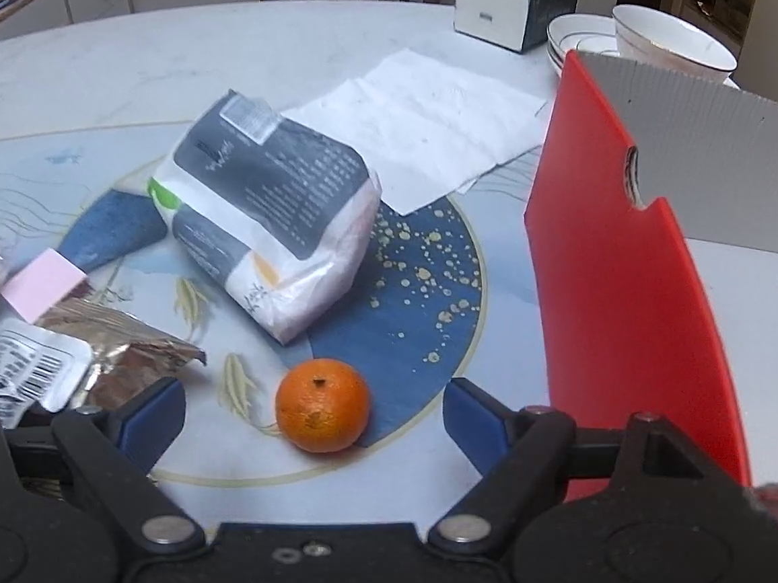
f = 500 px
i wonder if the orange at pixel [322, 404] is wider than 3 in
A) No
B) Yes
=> A
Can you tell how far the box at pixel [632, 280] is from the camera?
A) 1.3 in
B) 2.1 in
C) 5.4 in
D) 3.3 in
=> C
